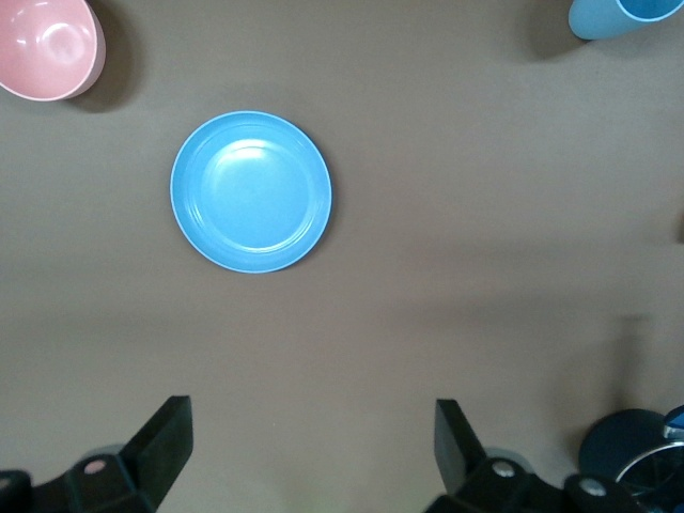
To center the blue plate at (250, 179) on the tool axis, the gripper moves 10.5 centimeters left and 11.7 centimeters up.
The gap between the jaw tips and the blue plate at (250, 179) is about 40.8 centimeters.
